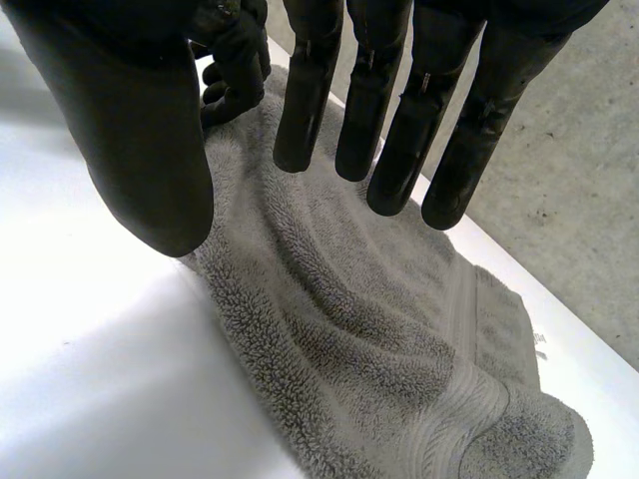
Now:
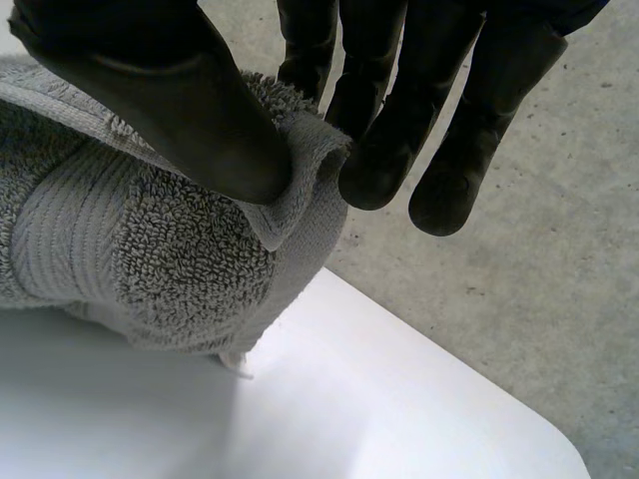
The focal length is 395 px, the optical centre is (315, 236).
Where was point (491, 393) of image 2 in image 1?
out of view
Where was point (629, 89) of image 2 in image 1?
out of view
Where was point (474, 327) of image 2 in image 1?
out of view
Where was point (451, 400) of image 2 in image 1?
out of view
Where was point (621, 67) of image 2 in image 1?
out of view
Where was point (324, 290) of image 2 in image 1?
[502, 269]
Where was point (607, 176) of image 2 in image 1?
out of view
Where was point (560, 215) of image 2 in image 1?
out of view
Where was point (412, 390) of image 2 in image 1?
[612, 409]
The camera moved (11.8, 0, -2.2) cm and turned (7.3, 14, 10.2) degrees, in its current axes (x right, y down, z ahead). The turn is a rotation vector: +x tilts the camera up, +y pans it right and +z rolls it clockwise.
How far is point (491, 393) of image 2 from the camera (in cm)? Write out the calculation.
In image 1: out of view, so can't triangulate
Estimated depth ~ 57.6 cm
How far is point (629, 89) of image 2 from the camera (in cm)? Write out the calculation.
In image 1: out of view, so can't triangulate
Estimated depth ~ 51.8 cm
